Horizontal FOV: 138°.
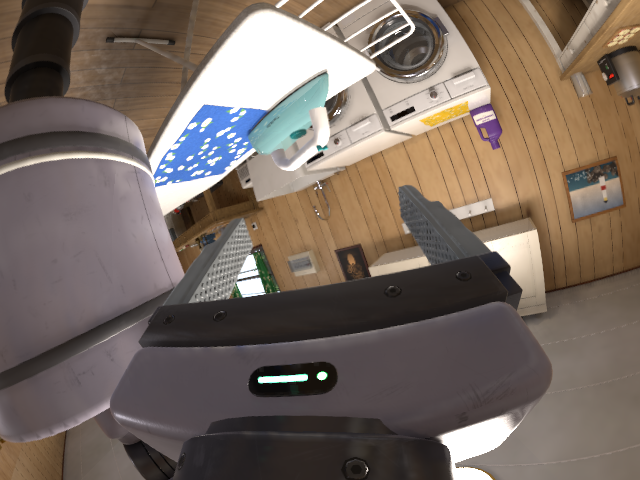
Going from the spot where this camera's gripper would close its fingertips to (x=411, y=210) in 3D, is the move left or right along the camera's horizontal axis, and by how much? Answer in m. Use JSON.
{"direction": "right", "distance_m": 0.052}

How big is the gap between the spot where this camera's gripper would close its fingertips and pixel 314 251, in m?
2.542

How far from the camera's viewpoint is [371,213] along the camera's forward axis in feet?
7.275

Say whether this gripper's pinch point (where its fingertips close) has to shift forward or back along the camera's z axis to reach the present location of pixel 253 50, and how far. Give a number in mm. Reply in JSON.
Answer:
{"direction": "forward", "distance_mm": 138}

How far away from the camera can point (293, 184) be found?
2.460m

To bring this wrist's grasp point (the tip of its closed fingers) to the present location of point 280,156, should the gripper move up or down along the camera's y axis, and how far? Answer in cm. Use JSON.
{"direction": "up", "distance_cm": 19.7}

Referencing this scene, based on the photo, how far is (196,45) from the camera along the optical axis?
1082 mm

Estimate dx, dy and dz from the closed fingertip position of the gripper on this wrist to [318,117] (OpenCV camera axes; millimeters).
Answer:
(-4, -234, 318)

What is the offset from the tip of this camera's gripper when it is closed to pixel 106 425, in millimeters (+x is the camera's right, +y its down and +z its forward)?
(-259, 240, 3)

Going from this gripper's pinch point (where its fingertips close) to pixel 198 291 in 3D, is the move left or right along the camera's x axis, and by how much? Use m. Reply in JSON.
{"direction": "left", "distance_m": 0.058}

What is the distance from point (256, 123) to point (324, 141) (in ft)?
0.635

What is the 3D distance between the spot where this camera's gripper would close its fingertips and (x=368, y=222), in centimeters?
212.1

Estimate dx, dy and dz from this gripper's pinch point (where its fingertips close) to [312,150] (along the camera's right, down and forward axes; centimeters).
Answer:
(-1.8, -17.8, 36.8)

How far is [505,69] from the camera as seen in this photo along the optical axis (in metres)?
1.230

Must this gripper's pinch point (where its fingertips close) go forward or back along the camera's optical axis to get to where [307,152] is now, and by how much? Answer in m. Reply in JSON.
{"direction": "forward", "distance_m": 0.379}

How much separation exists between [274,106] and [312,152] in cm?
13.9

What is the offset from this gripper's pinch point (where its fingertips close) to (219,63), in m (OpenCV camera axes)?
(-0.154, -0.252, 0.136)

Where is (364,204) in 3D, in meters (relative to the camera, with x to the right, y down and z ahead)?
(0.380, -0.303, 2.231)

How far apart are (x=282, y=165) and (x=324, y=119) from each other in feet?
0.597

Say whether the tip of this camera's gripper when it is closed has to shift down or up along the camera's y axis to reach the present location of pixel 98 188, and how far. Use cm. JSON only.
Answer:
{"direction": "up", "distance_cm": 2.7}
